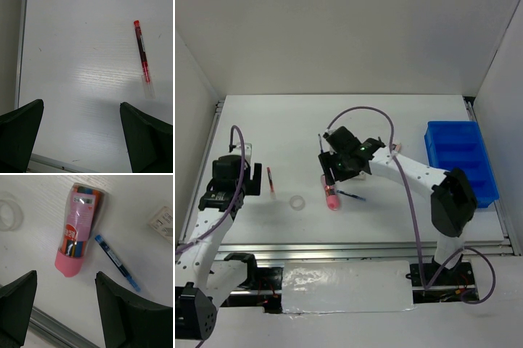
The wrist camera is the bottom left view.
- The eraser block near (172, 232): how far in front of the fingers, along the direction the hand points?
- 7.9 cm
- Please report the left/right offset of the pink tube near (78, 228) from the gripper.
- right by 1.4 cm
- Quick one: lateral offset from the jaws to the eraser block near (172, 232)?
- right by 14.4 cm
- In the approach direction, what's the distance between the fingertips and the pink tube near (78, 228)?
- 7.2 cm
